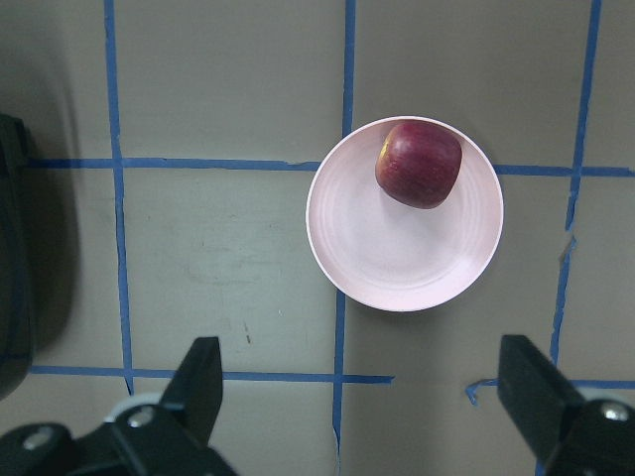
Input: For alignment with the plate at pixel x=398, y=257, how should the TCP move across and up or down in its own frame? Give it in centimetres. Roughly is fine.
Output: You'd move 6 centimetres right and 5 centimetres down.
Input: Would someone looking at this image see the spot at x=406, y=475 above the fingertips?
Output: No.
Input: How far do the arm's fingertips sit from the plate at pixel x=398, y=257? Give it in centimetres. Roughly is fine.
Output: That's about 34 centimetres.
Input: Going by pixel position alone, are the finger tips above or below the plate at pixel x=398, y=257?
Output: The finger tips appear below the plate at pixel x=398, y=257 in the 2D image.
